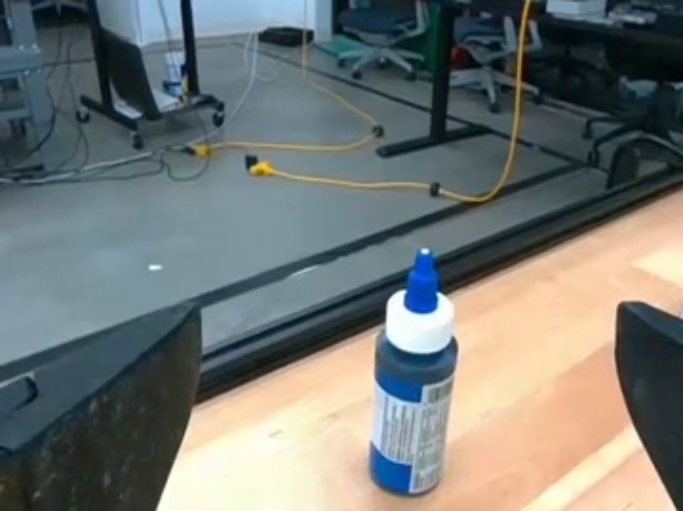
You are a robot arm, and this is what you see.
Moving straight along its axis, the tool tip reaches the level of the blue-capped bottle after 5 in.
To be aimed dead at the blue-capped bottle, I should move in my camera view down.
